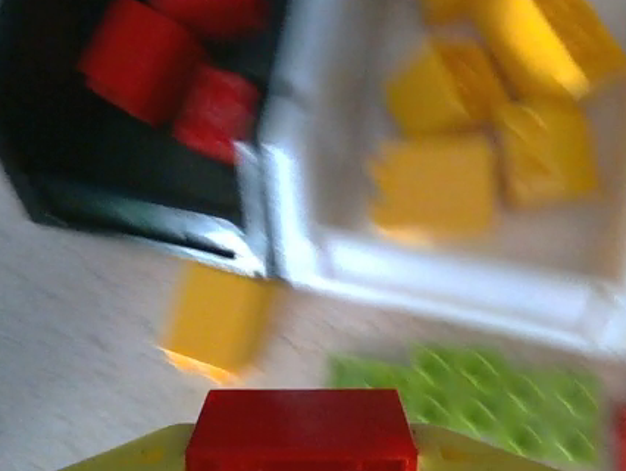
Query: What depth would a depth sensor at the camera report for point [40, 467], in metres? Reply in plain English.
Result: 0.265 m or so.
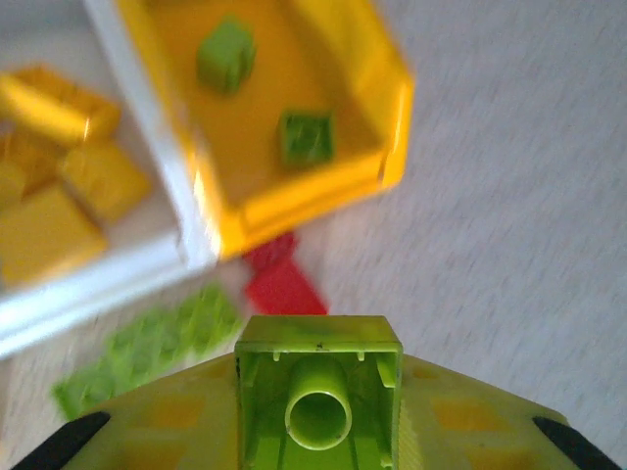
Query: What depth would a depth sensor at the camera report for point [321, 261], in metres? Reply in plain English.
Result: 0.245 m or so.
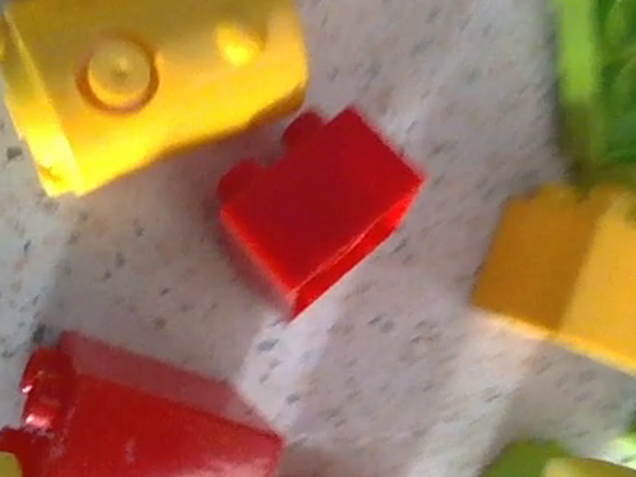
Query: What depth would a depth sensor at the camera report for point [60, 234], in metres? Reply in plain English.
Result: 0.138 m or so.
